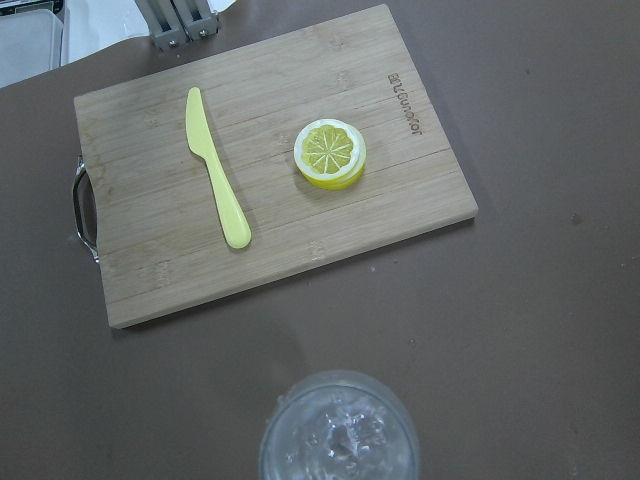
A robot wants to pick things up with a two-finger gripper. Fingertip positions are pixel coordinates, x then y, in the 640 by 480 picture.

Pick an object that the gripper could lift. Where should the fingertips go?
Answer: [[284, 163], [376, 152]]

